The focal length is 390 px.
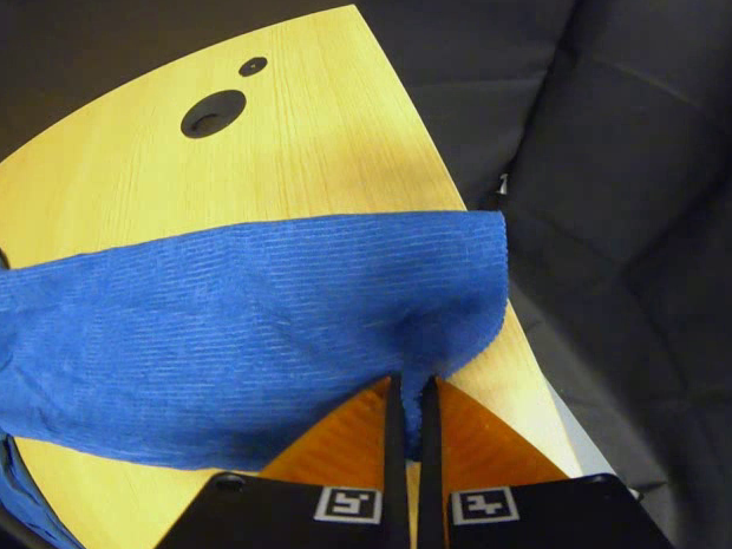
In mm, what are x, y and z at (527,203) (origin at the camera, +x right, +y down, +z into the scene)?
(243, -119, 527)

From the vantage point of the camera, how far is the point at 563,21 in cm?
30.7

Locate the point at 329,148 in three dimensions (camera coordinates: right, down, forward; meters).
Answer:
(-0.023, -0.084, 0.214)

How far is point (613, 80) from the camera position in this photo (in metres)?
0.308

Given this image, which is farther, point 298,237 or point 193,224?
point 193,224

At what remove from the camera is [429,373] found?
0.484 ft

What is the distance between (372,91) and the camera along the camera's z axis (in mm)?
230

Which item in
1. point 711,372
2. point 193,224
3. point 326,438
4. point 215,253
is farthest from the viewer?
point 711,372

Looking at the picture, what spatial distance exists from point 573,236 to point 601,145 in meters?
0.156

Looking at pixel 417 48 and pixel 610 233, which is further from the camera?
pixel 610 233

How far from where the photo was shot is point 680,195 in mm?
314

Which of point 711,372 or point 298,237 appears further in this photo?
point 711,372

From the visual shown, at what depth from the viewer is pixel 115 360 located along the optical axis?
0.164m

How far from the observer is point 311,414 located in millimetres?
145

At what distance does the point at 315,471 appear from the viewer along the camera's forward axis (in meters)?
0.091

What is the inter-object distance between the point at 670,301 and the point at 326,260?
43.4cm

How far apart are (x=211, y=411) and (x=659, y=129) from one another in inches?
19.11

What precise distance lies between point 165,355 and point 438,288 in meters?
0.133

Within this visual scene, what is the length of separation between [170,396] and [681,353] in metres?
0.518

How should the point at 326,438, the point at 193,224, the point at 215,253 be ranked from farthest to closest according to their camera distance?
the point at 193,224, the point at 215,253, the point at 326,438

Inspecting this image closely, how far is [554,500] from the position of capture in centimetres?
6.3

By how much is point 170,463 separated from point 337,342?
0.360ft

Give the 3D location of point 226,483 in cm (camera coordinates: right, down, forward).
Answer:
(-3.6, 5.9, 7.6)
